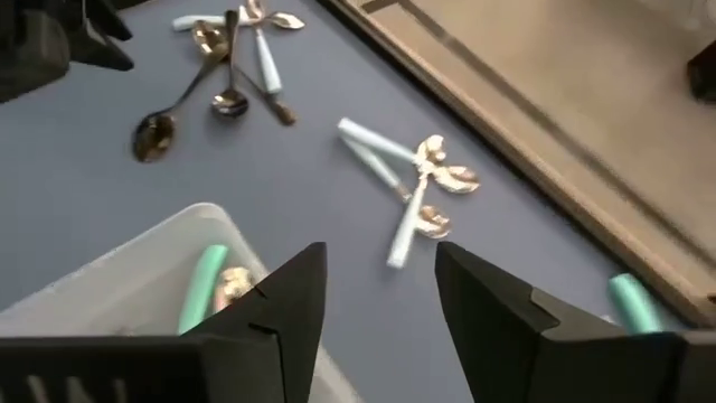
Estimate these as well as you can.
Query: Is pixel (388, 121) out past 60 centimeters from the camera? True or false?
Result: false
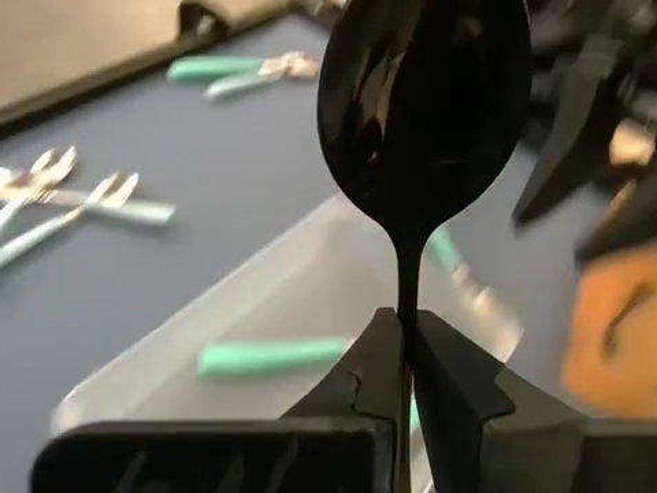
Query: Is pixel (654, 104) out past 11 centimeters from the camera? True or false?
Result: true
